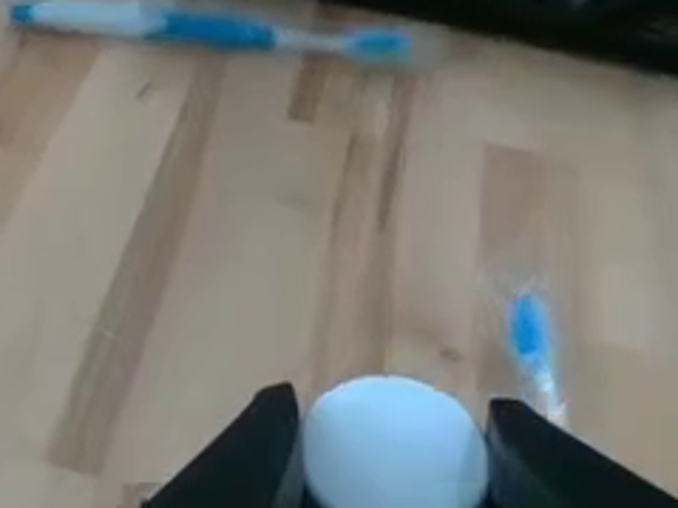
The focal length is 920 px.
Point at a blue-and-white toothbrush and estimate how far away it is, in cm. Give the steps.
Location: (106, 15)
Edges: (12, 5), (419, 48)
Size in pixels = sqrt((419 - 12)^2 + (48 - 5)^2) = 409 px
True size ≈ 18.7 cm
Distance = focal length * true size / size in pixels = 920 * 18.7 / 409 = 42.1 cm
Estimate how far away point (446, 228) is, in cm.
36.8
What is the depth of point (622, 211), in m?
0.391
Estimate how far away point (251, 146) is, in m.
0.382
